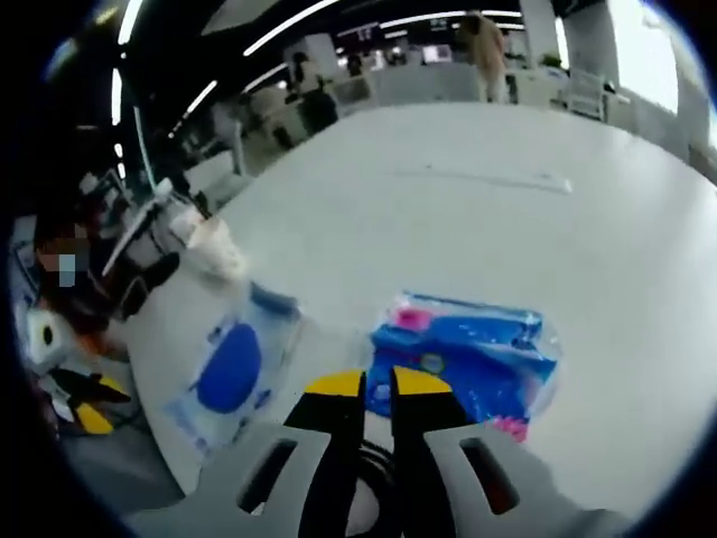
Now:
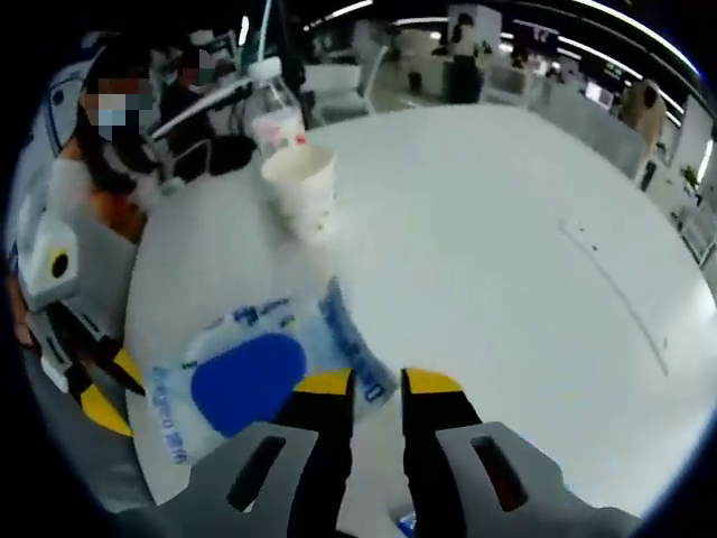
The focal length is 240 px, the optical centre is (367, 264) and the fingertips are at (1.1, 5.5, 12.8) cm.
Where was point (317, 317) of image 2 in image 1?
[254, 305]
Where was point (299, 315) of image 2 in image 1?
[243, 311]
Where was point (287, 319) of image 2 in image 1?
[237, 318]
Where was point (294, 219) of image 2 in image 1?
[218, 266]
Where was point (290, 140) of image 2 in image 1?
[196, 224]
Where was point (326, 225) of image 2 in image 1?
[239, 261]
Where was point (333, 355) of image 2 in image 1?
[271, 320]
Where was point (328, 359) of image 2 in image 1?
[269, 325]
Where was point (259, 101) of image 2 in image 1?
[167, 211]
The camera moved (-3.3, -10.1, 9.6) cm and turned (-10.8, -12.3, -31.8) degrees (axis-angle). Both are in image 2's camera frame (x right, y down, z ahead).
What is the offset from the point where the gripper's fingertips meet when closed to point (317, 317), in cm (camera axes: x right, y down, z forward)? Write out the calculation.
Match in image 1: (254, 305)
Lens distortion: small
Without the rotation = (254, 305) rotated by (10.8, 12.3, 31.8) degrees = (317, 212)
Shift in y = 212 - 317 = -105 px
Pixels from centre = 212 - 264 = -52 px
Depth = (focal length * move down - pixels from centre * move ahead) / shift = (240 * (-10.1) - (-52) * 9.6) / (-105) = (-2424 - (-499.2)) / (-105) = -1924.8 / (-105) = 18.3 cm
Right of the camera ~ -3.9 cm
Down from the camera ~ 4.2 cm
Offset = (right, down, depth) - fingertips = (-3.9, 4.2, 18.3) - (1.1, 5.5, 12.8) = (-5.0, -1.3, 5.5) cm
If I closed now, would that point be between the fingertips? no
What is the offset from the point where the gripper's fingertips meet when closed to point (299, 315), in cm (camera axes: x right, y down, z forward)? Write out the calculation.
Match in image 1: (243, 311)
Lens distortion: large, but it mostly cancels out here
Without the rotation = (243, 311) rotated by (10.8, 12.3, 31.8) degrees = (306, 212)
Shift in y = 212 - 315 = -103 px
Pixels from centre = 212 - 264 = -52 px
Depth = (focal length * move down - pixels from centre * move ahead) / shift = (240 * (-10.1) - (-52) * 9.6) / (-103) = (-2424 - (-499.2)) / (-103) = -1924.8 / (-103) = 18.7 cm
Right of the camera ~ -5.5 cm
Down from the camera ~ 4.1 cm
Offset = (right, down, depth) - fingertips = (-5.5, 4.1, 18.7) - (1.1, 5.5, 12.8) = (-6.6, -1.4, 5.9) cm
If I closed now, would that point be between the fingertips? no
